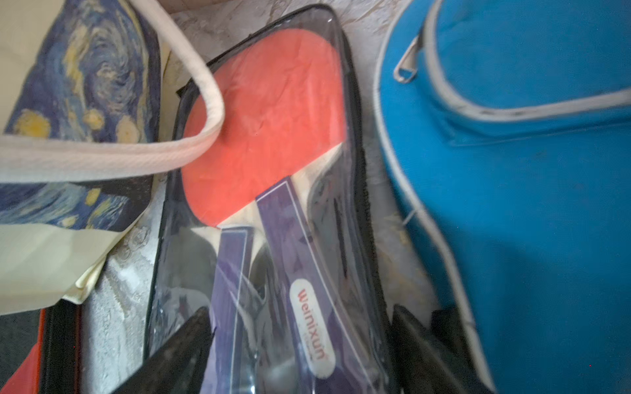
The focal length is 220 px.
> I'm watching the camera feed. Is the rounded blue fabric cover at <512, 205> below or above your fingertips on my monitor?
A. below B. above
B
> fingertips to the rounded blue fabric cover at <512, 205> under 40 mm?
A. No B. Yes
A
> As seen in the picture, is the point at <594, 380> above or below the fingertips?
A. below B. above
A
